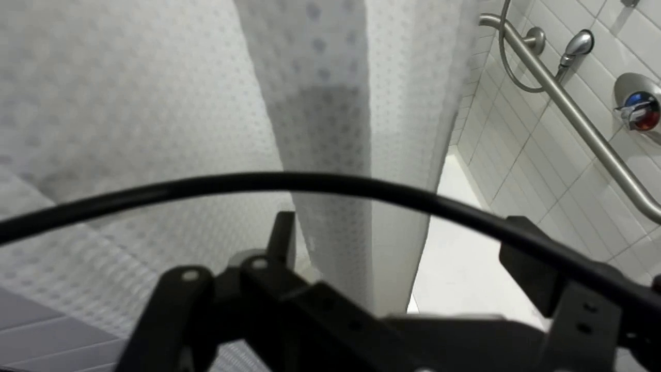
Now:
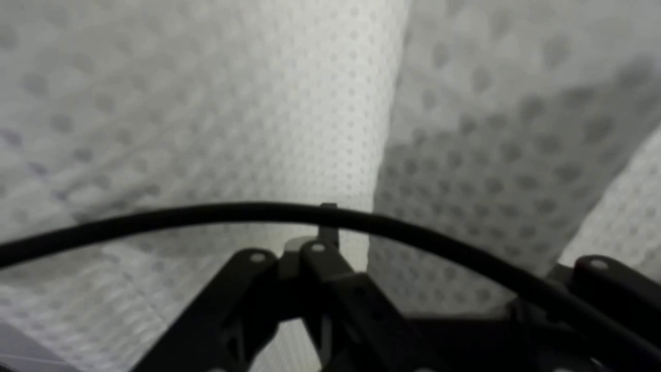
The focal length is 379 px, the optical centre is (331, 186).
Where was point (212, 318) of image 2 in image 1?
on the gripper
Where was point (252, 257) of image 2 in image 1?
on the gripper
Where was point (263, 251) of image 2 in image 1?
on the gripper
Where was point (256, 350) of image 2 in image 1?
on the gripper
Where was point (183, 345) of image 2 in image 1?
on the gripper
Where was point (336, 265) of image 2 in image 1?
on the gripper
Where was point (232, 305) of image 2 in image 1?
on the gripper
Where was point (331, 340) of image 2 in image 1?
on the gripper
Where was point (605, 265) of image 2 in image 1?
on the gripper
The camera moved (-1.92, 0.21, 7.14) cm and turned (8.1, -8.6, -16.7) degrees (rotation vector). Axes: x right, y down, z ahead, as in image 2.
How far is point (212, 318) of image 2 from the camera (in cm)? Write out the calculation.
Match in image 1: it moves with the camera, so can't triangulate
Depth by eye: about 8.9 cm
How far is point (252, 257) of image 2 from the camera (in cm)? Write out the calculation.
Match in image 1: it moves with the camera, so can't triangulate
Depth by eye: about 11.3 cm
